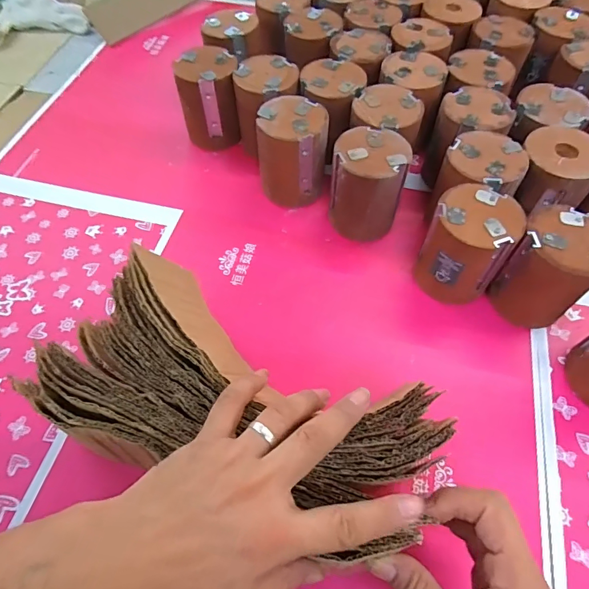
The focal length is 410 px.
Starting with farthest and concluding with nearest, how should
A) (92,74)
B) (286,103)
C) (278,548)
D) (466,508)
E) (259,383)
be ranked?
(92,74) → (286,103) → (259,383) → (466,508) → (278,548)

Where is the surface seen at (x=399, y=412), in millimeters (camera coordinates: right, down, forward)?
(70, 79, 275)

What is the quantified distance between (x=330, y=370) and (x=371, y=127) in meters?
0.26

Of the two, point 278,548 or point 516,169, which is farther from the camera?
point 516,169

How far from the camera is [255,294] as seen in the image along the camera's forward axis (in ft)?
1.50

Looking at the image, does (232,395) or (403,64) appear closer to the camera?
(232,395)

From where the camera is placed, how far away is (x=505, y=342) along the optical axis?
0.42 m

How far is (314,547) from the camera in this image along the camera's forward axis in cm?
21.4

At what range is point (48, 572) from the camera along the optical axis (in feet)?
0.61

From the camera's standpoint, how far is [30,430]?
14.77 inches

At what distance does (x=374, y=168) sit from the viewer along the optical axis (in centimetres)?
41.3

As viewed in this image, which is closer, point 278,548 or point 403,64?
point 278,548

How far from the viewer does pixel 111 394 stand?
0.28 metres

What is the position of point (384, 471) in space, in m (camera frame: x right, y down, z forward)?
(0.057, 0.111, 0.260)

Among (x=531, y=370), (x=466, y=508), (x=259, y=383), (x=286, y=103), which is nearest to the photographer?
(x=466, y=508)

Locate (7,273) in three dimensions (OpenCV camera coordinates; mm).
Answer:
(-322, -23, 464)

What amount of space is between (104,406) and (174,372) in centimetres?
5.0

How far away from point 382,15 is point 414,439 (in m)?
0.55

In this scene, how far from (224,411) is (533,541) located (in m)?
0.28

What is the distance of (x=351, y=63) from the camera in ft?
1.66

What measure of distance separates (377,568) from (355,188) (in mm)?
328

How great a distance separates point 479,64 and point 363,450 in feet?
1.56

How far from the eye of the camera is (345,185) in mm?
435
